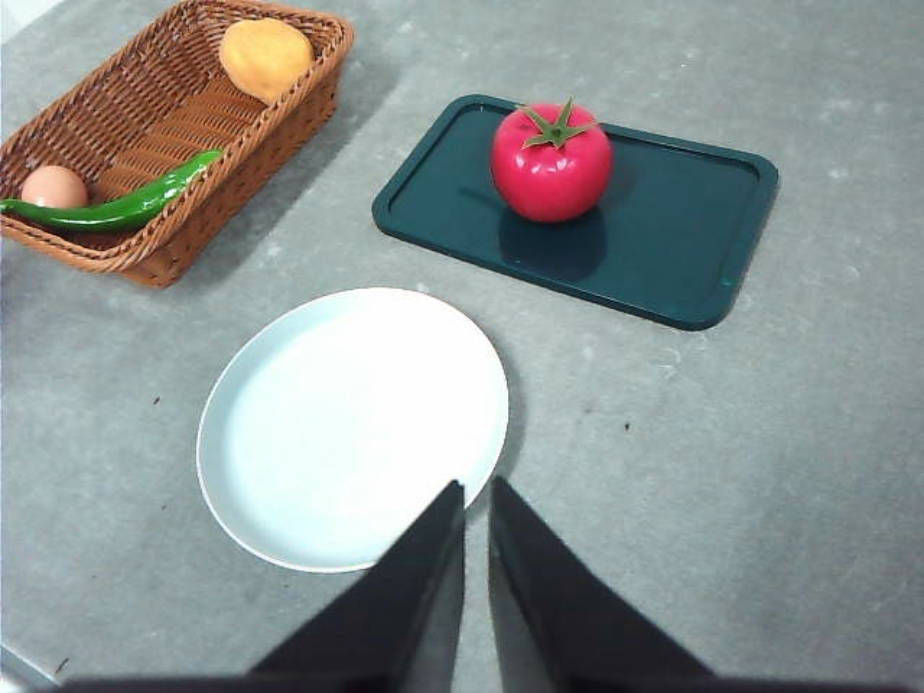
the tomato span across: 8.2 centimeters
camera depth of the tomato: 42.3 centimeters
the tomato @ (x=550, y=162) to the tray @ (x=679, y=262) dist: 10.8 centimeters
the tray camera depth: 43.5 centimeters
